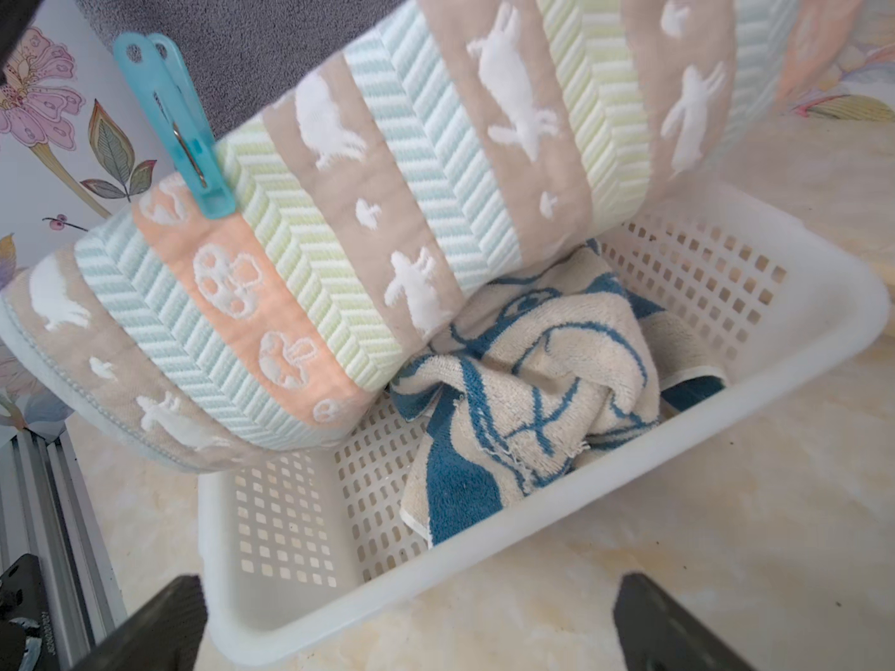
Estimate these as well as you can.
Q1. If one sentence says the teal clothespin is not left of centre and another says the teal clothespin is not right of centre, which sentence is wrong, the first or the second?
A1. the first

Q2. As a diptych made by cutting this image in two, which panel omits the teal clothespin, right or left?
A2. right

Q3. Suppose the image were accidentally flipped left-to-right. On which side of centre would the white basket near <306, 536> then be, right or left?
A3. right

